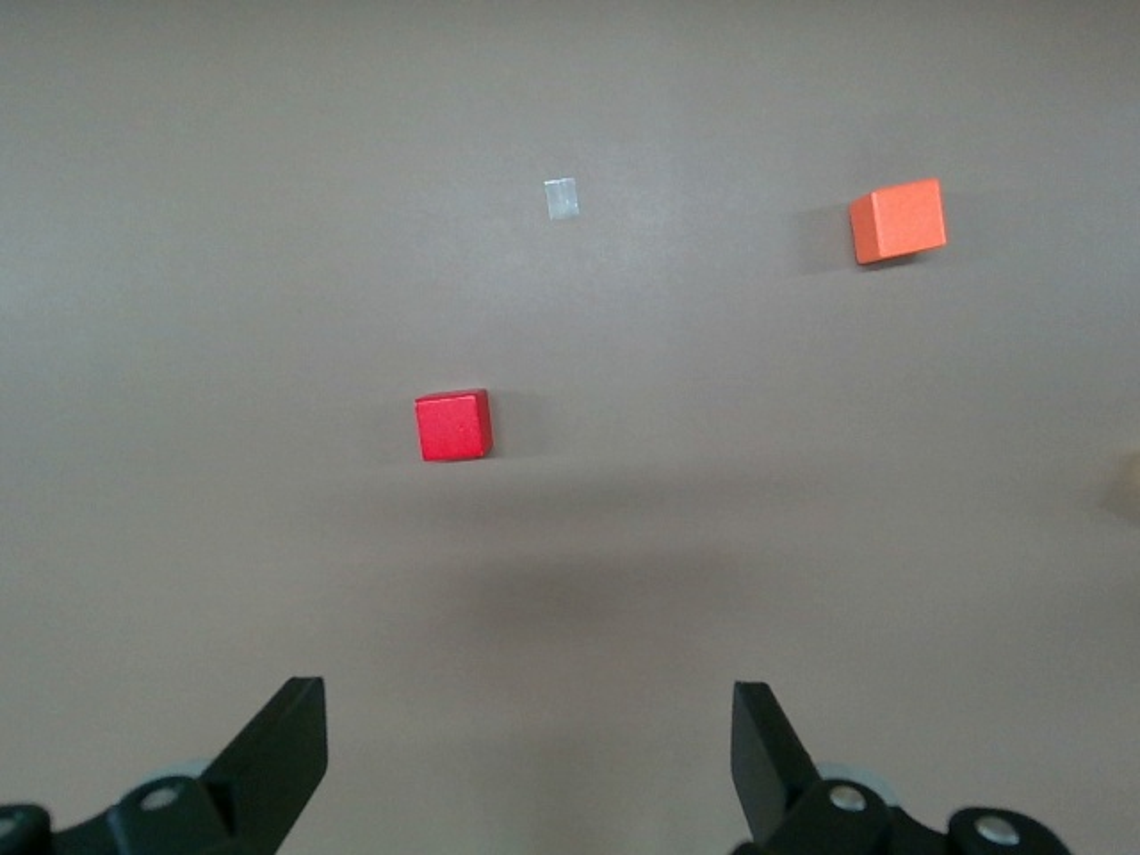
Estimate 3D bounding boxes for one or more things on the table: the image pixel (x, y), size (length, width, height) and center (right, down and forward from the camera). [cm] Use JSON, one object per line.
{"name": "orange cube", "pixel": [893, 221], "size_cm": [5.8, 5.1, 4.4], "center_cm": [24.7, -15.6, 52.6]}
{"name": "red cube", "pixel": [451, 424], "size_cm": [5.2, 5.2, 4.6], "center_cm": [-9.0, -0.3, 55.9]}

